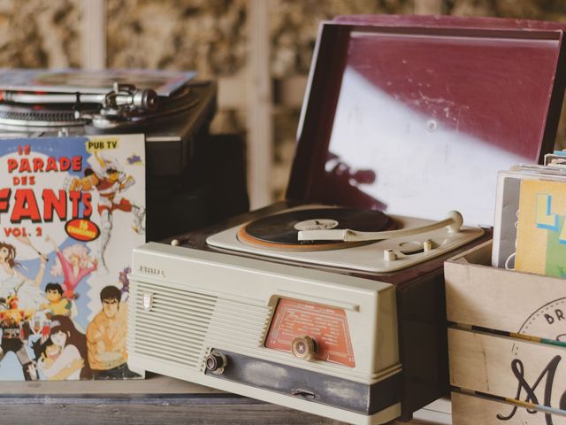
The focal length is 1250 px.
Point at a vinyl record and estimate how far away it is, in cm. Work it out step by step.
Pixel: (312, 220)
Edge pixels: (238, 235), (392, 219)
Size in the image = √((392 - 238)² + (235 - 219)²) = 155 px
Real size ≈ 19.3 cm
Depth = focal length · real size / size in the image = 1250 · 19.3 / 155 = 155.6 cm
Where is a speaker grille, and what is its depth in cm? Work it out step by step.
Pixel: (171, 324)
Edge pixels: (133, 305), (204, 343)
Size in the image = √((204 - 133)² + (343 - 305)²) = 81 px
Real size ≈ 9.5 cm
Depth = focal length · real size / size in the image = 1250 · 9.5 / 81 = 146.6 cm
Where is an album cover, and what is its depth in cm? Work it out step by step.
Pixel: (506, 220)
Edge pixels: (502, 267), (508, 172)
Size in the image = √((508 - 502)² + (267 - 172)²) = 95 px
Real size ≈ 10.7 cm
Depth = focal length · real size / size in the image = 1250 · 10.7 / 95 = 140.8 cm
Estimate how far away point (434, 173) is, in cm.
167.4
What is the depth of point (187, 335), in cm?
146.1
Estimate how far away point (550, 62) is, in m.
1.596
